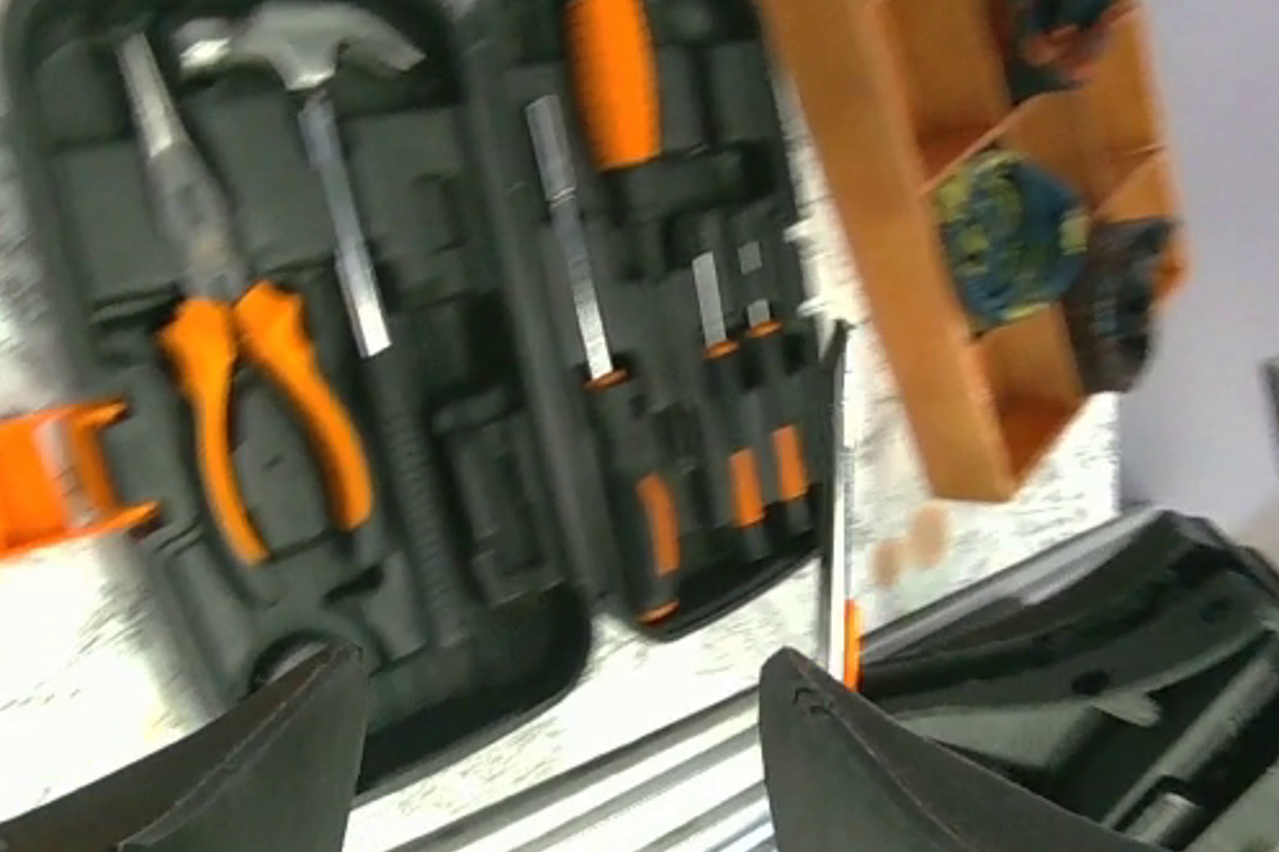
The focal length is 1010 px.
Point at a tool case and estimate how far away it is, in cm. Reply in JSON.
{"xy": [515, 513], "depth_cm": 36.3}
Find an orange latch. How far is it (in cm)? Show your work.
Pixel: (1, 477)
Endpoints: (30, 416), (60, 541)
Apparent size = sqrt((60 - 30)^2 + (541 - 416)^2) = 129 px
Real size: about 3.5 cm
Depth = focal length * real size / apparent size = 1010 * 3.5 / 129 = 27.4 cm
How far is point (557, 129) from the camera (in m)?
0.358
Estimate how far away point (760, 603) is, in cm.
48.4
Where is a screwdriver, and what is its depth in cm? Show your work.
Pixel: (647, 526)
Endpoints: (554, 97), (666, 615)
Apparent size = sqrt((666 - 554)^2 + (615 - 97)^2) = 530 px
Real size: about 19.9 cm
Depth = focal length * real size / apparent size = 1010 * 19.9 / 530 = 37.9 cm
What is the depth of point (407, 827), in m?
0.371
